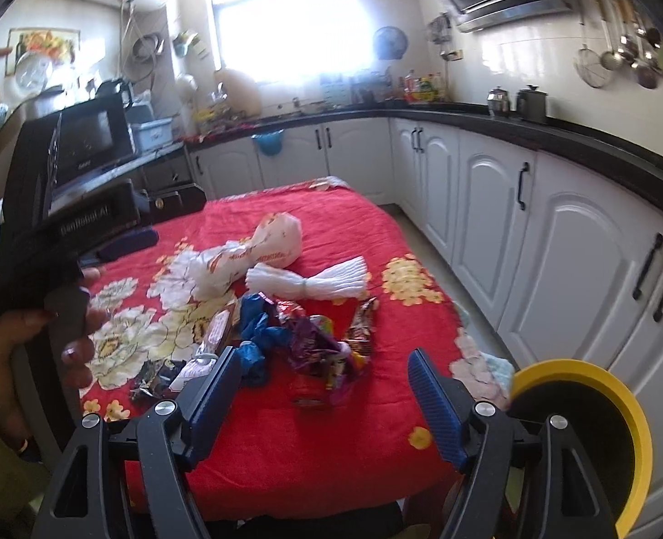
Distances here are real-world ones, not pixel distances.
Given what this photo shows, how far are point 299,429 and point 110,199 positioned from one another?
0.203 m

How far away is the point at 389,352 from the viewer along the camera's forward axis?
0.810ft

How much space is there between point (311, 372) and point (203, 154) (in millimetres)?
1732

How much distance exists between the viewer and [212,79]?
1.667 metres

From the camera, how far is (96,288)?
41.2 cm

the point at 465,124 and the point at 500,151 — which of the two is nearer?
the point at 500,151

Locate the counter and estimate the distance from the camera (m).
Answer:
[327,433], 0.191 m

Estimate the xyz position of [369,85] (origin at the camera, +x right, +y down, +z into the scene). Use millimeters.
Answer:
(299, -1409, 1795)

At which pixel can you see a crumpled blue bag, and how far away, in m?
(257, 335), 0.245 m

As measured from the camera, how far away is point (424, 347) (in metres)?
0.241

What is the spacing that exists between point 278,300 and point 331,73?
2.148 m

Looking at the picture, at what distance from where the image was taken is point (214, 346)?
24.0 cm

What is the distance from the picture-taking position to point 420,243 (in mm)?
1459

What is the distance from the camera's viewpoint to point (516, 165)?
57.7 centimetres

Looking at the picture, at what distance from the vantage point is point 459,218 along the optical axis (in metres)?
0.986

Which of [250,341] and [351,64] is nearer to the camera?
[250,341]

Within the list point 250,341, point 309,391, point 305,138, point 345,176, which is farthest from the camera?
point 345,176

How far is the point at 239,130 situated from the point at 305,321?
163.8 centimetres

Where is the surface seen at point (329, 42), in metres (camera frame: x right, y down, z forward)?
(-0.005, -1.774, 1.641)
